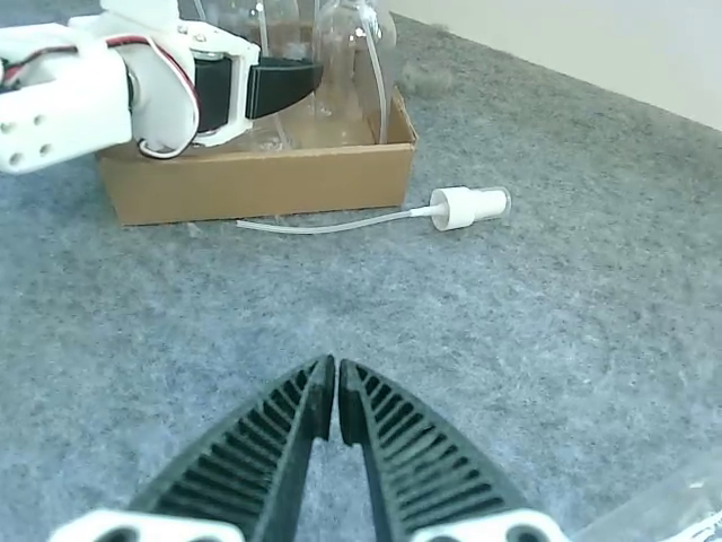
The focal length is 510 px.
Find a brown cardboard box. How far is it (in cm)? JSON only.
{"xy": [223, 181], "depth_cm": 25.1}
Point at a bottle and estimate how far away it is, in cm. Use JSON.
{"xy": [354, 31], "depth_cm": 23.8}
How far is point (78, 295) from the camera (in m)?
0.23
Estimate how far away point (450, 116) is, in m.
0.36
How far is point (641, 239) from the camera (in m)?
0.29
